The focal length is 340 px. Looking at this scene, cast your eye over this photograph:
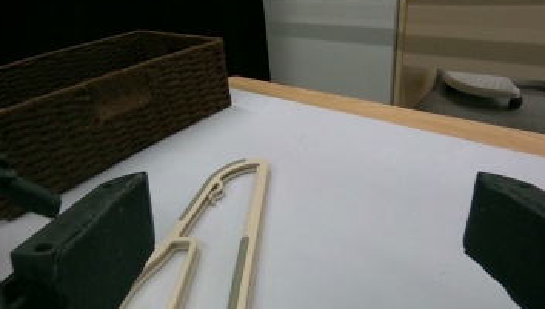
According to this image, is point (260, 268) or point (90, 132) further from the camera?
point (90, 132)

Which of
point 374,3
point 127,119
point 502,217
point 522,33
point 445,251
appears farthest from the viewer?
point 374,3

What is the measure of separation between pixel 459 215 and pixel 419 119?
0.773ft

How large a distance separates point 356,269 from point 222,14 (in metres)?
1.384

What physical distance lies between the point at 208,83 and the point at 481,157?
408 millimetres

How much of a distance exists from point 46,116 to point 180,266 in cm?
25.0

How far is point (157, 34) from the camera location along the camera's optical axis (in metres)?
0.661

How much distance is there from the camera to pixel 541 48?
1152 mm

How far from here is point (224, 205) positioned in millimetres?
377

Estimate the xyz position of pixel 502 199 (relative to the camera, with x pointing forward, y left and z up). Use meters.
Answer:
(0.080, -0.056, -0.011)

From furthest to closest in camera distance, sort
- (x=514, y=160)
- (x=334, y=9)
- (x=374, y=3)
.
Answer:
1. (x=334, y=9)
2. (x=374, y=3)
3. (x=514, y=160)

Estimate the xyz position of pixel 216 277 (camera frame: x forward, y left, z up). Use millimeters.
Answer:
(294, 50, -109)

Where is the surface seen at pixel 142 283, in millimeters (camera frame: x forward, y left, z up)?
(296, 116, -115)

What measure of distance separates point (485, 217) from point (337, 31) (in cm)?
157.4

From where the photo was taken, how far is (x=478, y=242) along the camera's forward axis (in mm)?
89

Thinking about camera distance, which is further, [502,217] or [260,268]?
[260,268]

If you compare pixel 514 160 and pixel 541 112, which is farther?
pixel 541 112

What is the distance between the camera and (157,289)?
291 millimetres

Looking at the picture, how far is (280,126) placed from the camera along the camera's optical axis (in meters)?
0.519

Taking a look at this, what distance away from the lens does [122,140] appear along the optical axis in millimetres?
474

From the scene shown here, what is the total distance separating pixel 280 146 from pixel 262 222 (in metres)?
0.147

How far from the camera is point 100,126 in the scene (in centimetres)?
44.7

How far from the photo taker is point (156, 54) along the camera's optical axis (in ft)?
2.267
